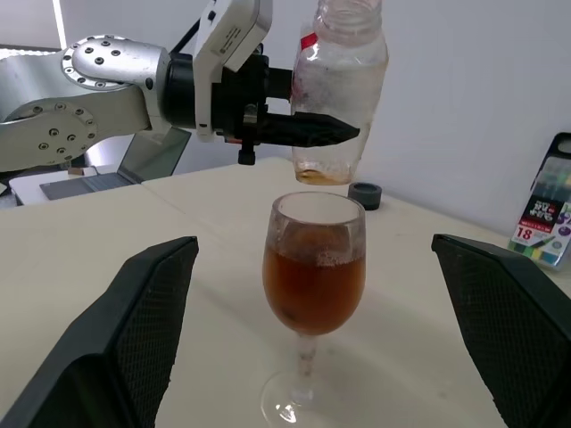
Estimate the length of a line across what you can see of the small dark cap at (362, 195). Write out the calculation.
Actual size ≈ 5.9 cm
Edges: (347, 193), (380, 198)
Apparent size = √((380 - 347)² + (198 - 193)²) = 33 px
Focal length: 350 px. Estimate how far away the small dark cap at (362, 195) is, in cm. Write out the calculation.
Distance = focal length × actual size / apparent size = 350 × 5.9 / 33 = 62.6 cm
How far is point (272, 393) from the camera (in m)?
0.28
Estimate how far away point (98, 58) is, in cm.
22.4
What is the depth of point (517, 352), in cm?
6.8
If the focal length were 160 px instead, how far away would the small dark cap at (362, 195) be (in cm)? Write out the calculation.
Distance = focal length × actual size / apparent size = 160 × 5.9 / 33 = 28.6 cm
